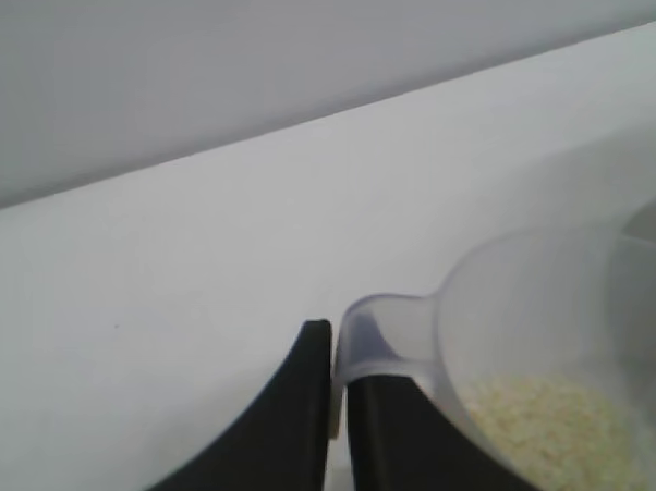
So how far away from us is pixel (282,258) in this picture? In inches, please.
10.0 inches
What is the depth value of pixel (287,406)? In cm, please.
8.5 centimeters
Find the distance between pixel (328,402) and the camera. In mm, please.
93 millimeters
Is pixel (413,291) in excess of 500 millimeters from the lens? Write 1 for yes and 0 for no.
0
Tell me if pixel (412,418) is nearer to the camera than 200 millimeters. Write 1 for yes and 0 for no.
1
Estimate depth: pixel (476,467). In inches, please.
2.7 inches
